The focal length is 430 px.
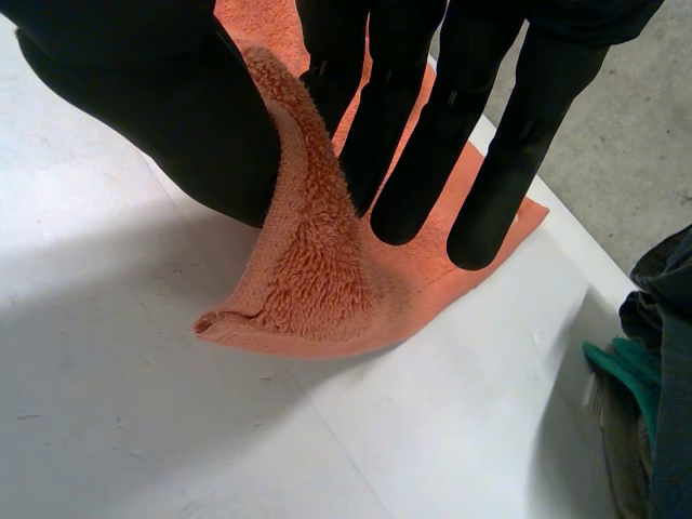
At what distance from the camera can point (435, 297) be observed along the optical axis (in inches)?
8.65

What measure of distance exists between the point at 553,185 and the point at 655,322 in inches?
14.19

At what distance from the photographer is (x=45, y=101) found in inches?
6.09

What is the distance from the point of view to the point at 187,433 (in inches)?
4.55

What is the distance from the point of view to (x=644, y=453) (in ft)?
0.758

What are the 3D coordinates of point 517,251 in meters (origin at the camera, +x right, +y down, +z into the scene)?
(0.144, -0.004, 0.349)

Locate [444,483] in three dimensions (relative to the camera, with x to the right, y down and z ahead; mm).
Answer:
(39, 86, 160)

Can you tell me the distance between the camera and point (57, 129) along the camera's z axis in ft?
0.492

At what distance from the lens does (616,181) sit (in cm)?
53.8

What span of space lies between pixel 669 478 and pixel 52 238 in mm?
201

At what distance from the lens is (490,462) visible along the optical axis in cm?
18.2

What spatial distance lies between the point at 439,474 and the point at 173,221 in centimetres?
13.8

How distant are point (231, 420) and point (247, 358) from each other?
0.021 metres

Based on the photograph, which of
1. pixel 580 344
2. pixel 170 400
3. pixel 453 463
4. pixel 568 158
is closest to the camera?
pixel 170 400

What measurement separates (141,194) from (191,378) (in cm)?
7.2

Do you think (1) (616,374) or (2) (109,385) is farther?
(1) (616,374)

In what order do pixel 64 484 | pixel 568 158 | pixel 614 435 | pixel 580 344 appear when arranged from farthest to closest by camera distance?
pixel 568 158 > pixel 580 344 > pixel 614 435 > pixel 64 484

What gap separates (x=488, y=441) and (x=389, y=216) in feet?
0.395

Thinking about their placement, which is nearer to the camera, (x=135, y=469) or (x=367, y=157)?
(x=135, y=469)

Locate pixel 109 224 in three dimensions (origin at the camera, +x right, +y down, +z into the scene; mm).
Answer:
(-77, -10, 140)

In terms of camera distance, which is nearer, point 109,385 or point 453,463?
point 109,385

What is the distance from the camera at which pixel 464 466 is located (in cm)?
17.1

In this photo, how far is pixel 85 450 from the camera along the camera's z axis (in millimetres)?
100
